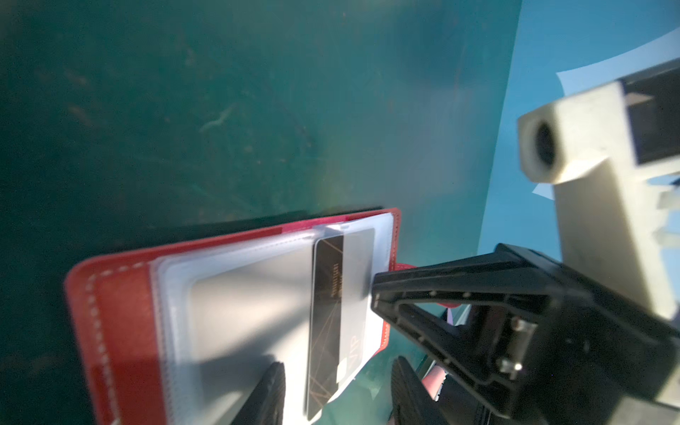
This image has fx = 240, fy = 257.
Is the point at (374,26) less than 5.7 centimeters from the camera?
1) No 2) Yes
1)
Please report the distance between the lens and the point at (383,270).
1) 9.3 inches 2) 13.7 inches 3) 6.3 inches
3)
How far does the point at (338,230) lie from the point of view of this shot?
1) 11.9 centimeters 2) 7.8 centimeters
1)
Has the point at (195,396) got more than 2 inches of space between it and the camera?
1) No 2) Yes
2)
